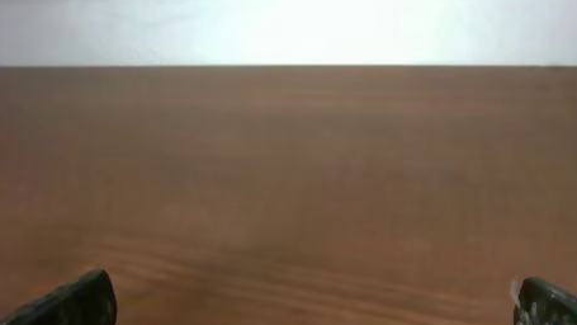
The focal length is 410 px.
> Is the surface at (98, 84) at less than 40 cm from the camera? Return a boolean.
false
> I'm trying to figure out if the surface at (364, 36) or the surface at (426, 245) is closer to the camera. Which?
surface at (426, 245)
> From this vantage point, how far off is the surface at (51, 194)? Measure in centimeters. Just the number.
44.0
> Camera distance of the surface at (50, 48)? Measure in centimeters. Just the number.
77.6
